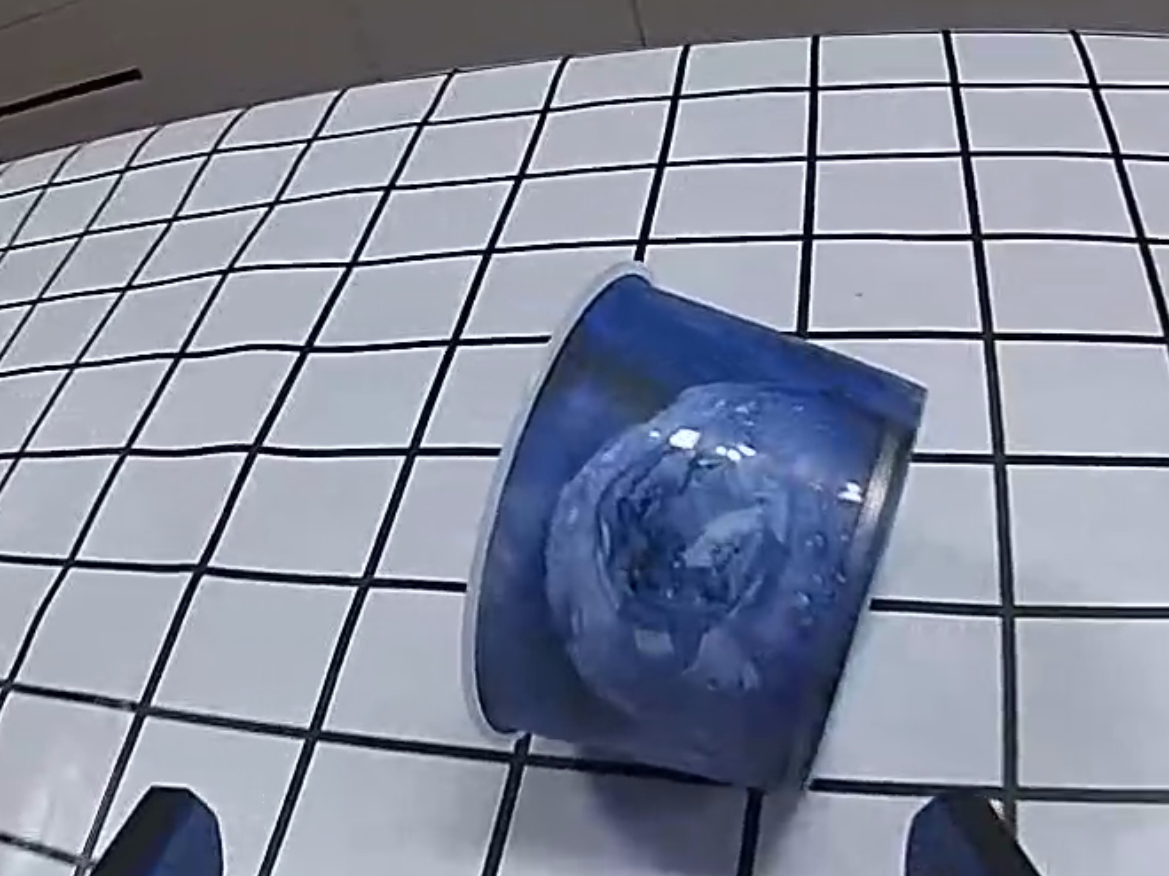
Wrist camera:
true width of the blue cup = 5.2 centimetres
